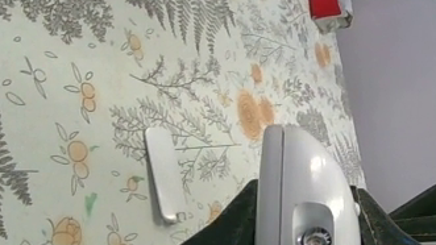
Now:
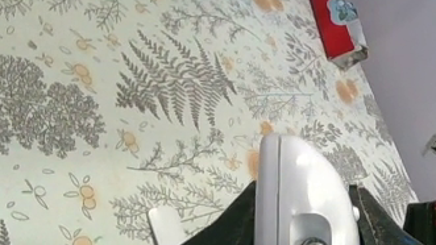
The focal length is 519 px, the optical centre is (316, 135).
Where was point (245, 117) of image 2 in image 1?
[240, 54]
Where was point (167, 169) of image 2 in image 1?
[167, 88]
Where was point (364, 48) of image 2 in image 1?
[349, 15]
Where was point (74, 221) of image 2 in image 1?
[72, 122]
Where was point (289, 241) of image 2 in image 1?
moved
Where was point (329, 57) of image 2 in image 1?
[313, 16]
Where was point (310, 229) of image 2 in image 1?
moved
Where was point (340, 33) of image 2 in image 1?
out of view
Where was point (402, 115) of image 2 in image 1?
[363, 93]
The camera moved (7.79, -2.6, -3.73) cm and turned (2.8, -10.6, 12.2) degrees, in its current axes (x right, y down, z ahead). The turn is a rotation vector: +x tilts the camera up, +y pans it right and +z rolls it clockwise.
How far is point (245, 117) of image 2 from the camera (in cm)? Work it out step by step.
Match in image 1: (240, 54)
Lens distortion: small
With the camera's turn undone = (240, 54) rotated by (-2.8, 10.6, -12.2) degrees = (324, 88)
Parallax in x = 324 - 245 = 79 px
Pixels from centre = 324 - 316 = 8 px
Depth = (focal length * move right - pixels from centre * move ahead) / parallax = (519 * 7.79 - 8 * (-3.73)) / 79 = (4043.01 - (-29.84)) / 79 = 4072.85 / 79 = 51.6 cm
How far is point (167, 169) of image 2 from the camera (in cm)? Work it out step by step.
Match in image 1: (167, 88)
Lens distortion: small
With the camera's turn undone = (167, 88) rotated by (-2.8, 10.6, -12.2) degrees = (263, 136)
Parallax in x = 263 - 167 = 96 px
Pixels from centre = 263 - 316 = -53 px
Depth = (focal length * move right - pixels from centre * move ahead) / parallax = (519 * 7.79 - (-53) * (-3.73)) / 96 = (4043.01 - 197.69) / 96 = 3845.32 / 96 = 40.1 cm
